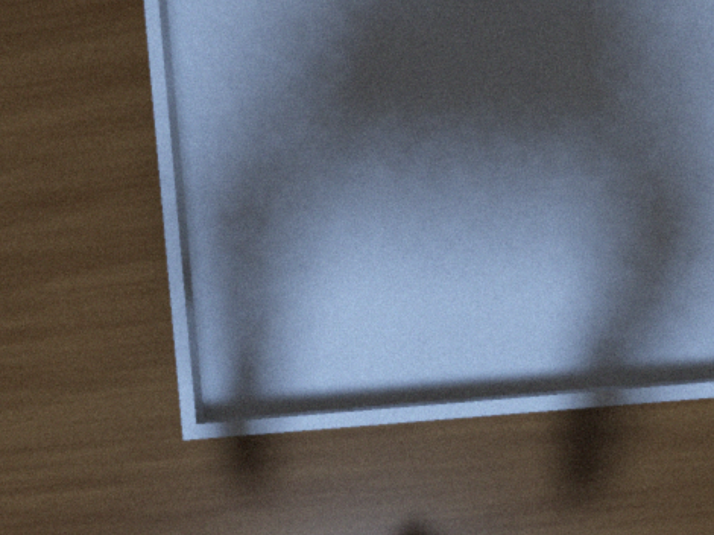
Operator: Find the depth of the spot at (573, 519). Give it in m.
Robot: 0.188 meters
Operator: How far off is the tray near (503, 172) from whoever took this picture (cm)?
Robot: 19.3 centimeters
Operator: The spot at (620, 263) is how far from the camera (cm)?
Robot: 18.9 centimeters
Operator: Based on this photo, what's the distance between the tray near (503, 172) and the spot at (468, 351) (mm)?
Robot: 55 millimeters
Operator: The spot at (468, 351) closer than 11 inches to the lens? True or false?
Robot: true
